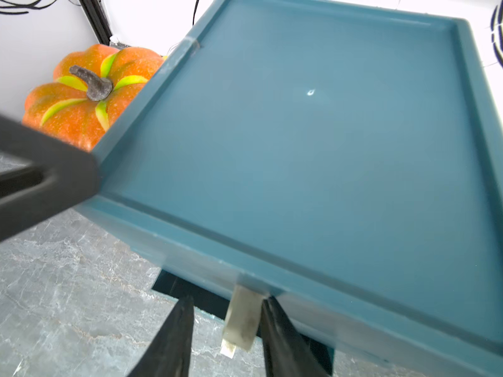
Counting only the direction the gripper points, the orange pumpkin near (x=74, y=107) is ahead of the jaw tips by 8.1 inches.
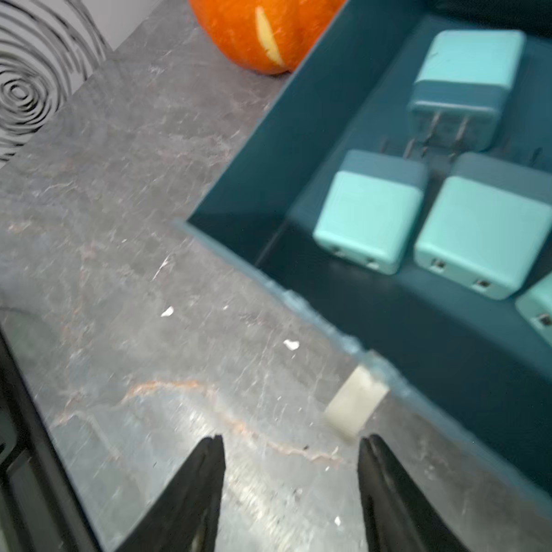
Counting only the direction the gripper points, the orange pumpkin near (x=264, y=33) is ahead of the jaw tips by 10.1 inches.
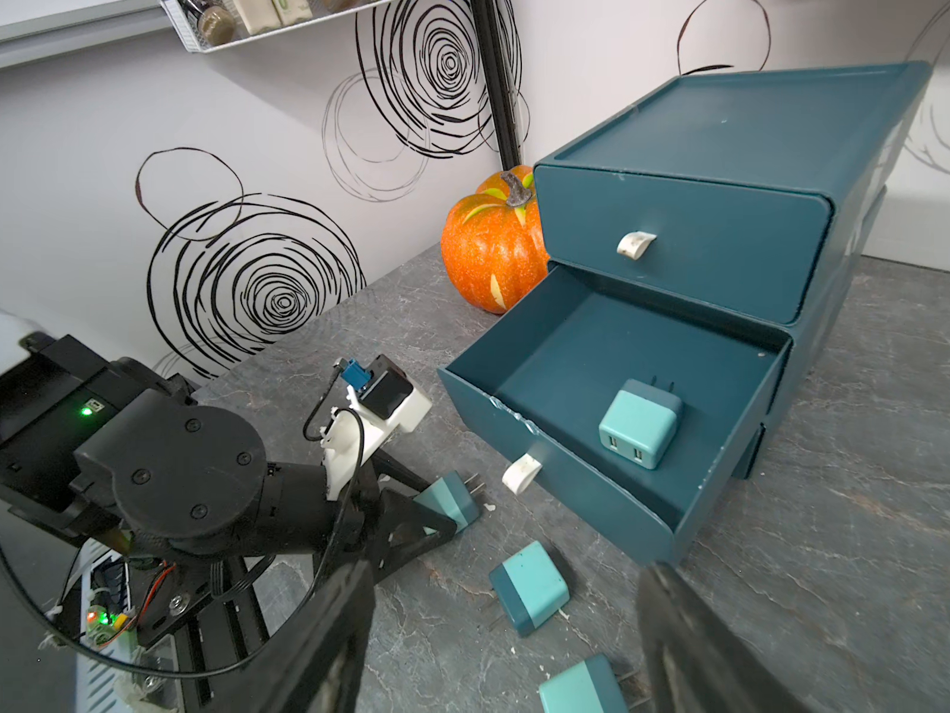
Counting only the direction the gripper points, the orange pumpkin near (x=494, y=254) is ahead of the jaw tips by 16.2 inches.
